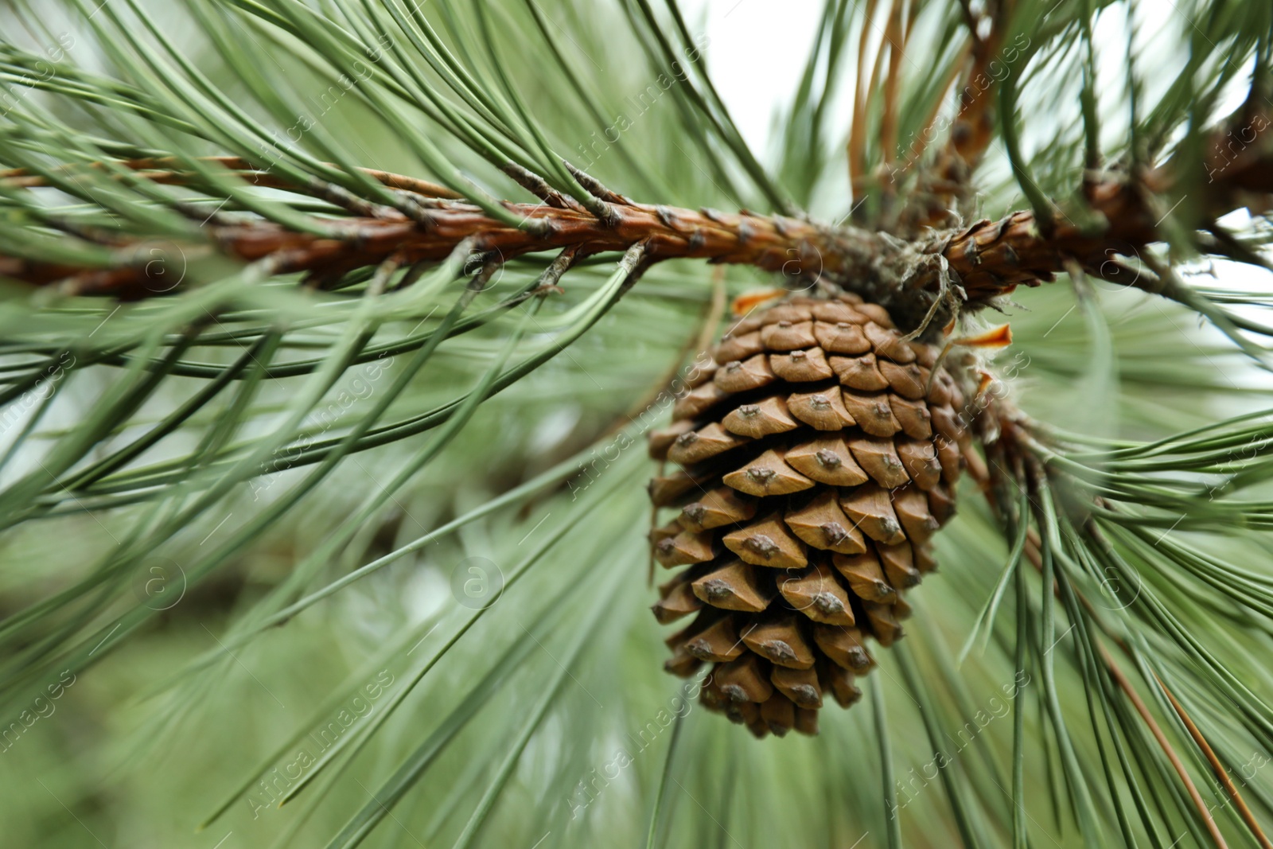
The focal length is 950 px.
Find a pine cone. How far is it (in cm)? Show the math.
Position in the image: (802, 505)
Edge pixels: (745, 723), (852, 295)
Size in pixels = √((852 − 745)² + (723 − 295)²) = 441 px
Real size ≈ 8.0 cm
Depth = focal length × real size / size in pixels = 950 × 8.0 / 441 = 17.2 cm
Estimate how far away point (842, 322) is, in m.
0.178
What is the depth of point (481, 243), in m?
0.152
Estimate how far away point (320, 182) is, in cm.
13.9
